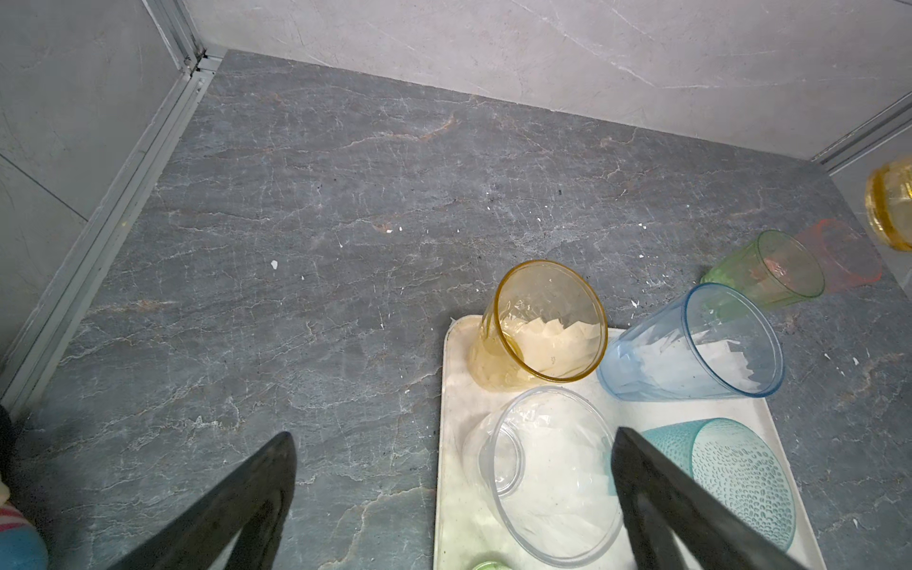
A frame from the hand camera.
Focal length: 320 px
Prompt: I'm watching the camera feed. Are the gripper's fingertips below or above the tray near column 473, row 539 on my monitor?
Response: above

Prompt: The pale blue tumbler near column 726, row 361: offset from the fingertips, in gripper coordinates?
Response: 23.5 centimeters to the right, 10.1 centimeters down and 15.2 centimeters forward

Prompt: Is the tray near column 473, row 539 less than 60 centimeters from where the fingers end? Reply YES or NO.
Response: YES

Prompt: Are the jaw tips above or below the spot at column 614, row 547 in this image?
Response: above

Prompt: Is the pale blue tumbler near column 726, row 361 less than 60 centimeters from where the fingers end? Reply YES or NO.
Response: YES

